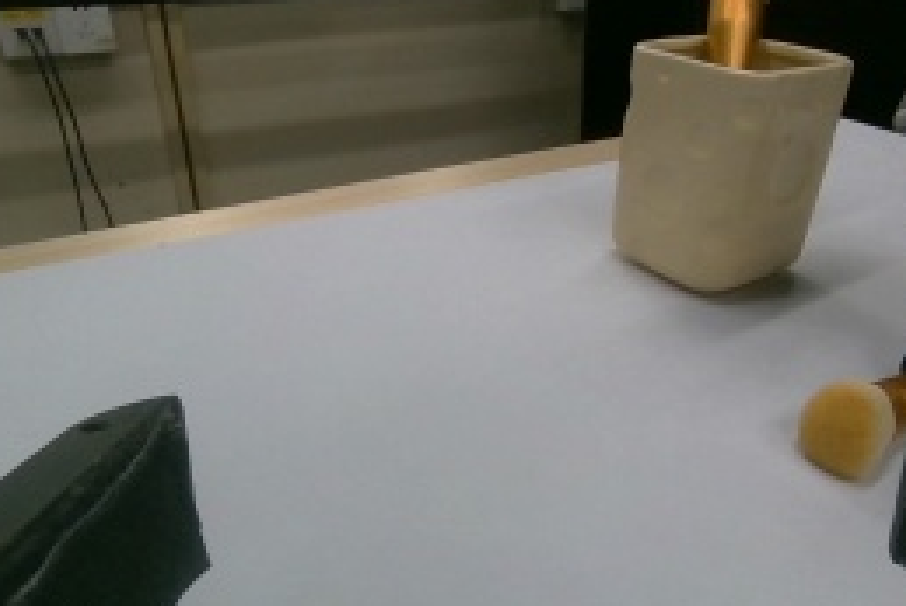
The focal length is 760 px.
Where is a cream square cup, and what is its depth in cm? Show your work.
Position in the image: (729, 127)
Edges: (697, 287), (741, 71)
Apparent size = √((741 − 697)² + (287 − 71)²) = 220 px
Real size ≈ 10.0 cm
Distance from the camera = focal length × real size ÷ apparent size = 760 × 10.0 ÷ 220 = 34.5 cm
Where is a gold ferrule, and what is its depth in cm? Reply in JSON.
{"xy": [732, 26], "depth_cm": 37.2}
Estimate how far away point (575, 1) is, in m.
1.763
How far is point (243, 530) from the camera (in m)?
0.239
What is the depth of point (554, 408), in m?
0.298
